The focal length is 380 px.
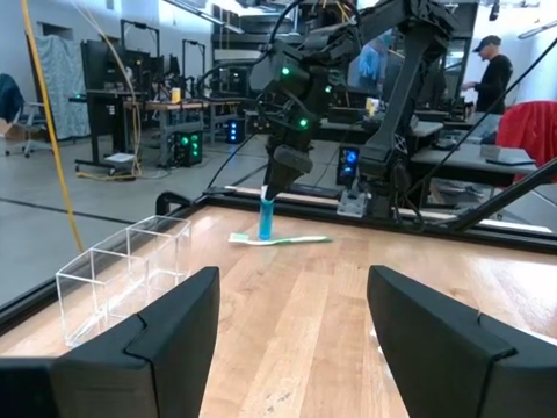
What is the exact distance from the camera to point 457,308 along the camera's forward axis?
7.8 cm

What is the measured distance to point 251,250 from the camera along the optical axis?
0.600 metres

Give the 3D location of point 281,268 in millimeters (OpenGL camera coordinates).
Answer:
(3, -86, -544)

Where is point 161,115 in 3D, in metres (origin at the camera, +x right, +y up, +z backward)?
(-1.460, 1.165, -4.619)

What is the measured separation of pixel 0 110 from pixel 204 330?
5.426 metres

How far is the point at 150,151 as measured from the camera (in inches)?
192.35

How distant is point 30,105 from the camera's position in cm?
453.7

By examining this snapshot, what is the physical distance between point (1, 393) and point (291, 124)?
0.540 meters

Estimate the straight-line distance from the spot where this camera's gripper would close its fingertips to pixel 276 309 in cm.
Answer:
34.7

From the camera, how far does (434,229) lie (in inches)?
28.09

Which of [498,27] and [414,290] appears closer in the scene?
[414,290]

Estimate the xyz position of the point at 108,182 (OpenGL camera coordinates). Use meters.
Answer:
(-1.820, 0.279, -3.914)

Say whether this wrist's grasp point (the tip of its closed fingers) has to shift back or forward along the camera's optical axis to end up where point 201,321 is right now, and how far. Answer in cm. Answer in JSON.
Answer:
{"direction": "back", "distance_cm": 2.7}

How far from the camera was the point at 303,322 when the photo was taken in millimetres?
420

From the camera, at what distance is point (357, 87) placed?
1.416m

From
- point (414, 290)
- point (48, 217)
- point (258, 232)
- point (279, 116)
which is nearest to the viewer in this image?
point (414, 290)

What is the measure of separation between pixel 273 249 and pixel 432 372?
1.764 feet

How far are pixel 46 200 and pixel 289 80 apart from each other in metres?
3.459

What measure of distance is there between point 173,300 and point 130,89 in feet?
14.942

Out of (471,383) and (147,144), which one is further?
(147,144)

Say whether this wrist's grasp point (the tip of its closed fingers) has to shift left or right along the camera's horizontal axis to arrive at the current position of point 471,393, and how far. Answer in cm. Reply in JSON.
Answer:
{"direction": "right", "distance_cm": 2.8}

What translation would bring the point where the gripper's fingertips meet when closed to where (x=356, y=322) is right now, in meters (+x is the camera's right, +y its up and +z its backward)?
(0.084, -0.108, -0.318)

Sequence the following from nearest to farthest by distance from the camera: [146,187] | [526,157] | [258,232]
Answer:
1. [258,232]
2. [526,157]
3. [146,187]

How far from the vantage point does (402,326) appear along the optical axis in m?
0.087

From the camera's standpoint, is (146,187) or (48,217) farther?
(146,187)

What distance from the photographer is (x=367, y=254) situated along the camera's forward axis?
24.05 inches

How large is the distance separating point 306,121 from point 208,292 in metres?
0.497
